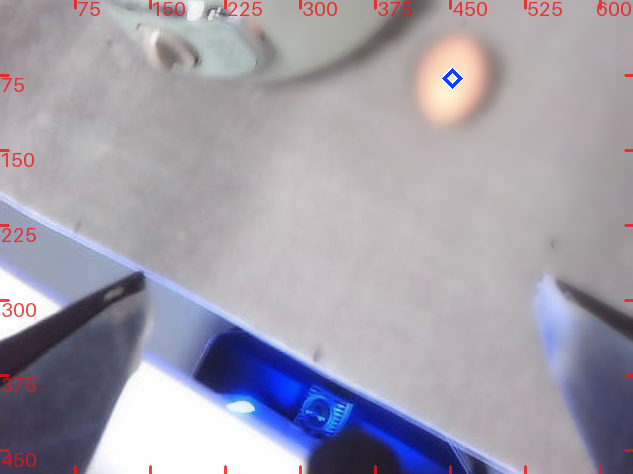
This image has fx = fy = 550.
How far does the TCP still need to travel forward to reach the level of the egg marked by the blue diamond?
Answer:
approx. 23.0 centimeters
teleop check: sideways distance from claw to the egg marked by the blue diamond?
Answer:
6.8 centimeters right
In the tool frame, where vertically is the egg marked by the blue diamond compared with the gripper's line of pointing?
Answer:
0.6 centimeters up
